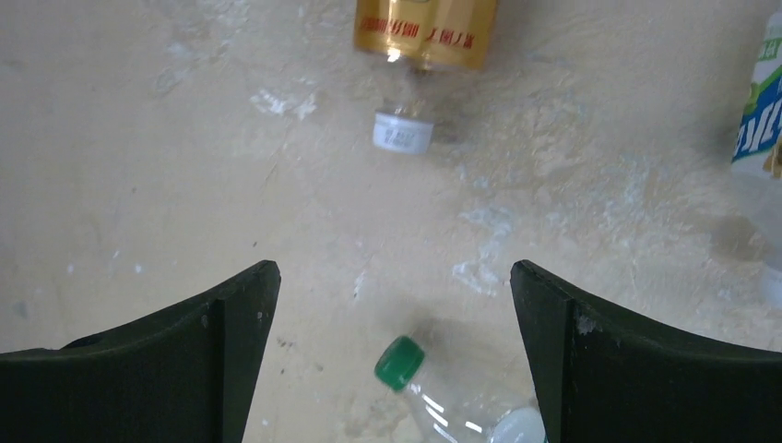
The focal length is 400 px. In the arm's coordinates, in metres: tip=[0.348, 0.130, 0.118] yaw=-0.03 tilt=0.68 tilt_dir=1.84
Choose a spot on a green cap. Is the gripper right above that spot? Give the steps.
Green cap: at (400, 360)
Where the gripper would land: (436, 211)
Offset right in the picture ≈ -0.014 m
Offset up in the picture ≈ -0.084 m
Picture right, in the arm's axes = (cos(yaw), sin(yaw)) = (cos(-0.03), sin(-0.03)) = (1.000, -0.030)
Picture up, in the arm's axes = (-sin(yaw), cos(yaw)) = (0.030, 1.000)
Move = offset right × picture right + offset up × picture up = -0.014 × (1.000, -0.030) + (-0.084) × (0.030, 1.000) = (-0.017, -0.084) m
Goal = tip + move = (0.348, 0.130) + (-0.017, -0.084) = (0.331, 0.046) m
Length of the move = √((-0.017)² + (-0.084)²) = 0.086 m
Lined up (within 0.02 m)? 0.086 ≥ 0.02, so no
